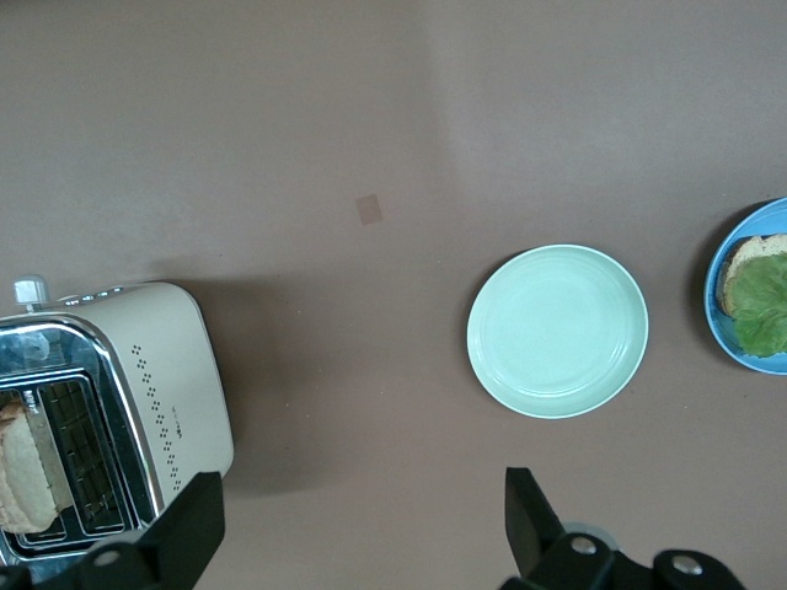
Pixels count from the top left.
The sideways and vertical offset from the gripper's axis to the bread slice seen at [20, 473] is 282 millimetres to the left and 90 millimetres down.
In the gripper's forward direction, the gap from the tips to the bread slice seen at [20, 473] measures 194 millimetres.
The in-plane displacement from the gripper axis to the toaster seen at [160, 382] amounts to 207 millimetres to the left and 37 millimetres down.
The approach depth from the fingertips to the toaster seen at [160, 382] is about 266 millimetres.
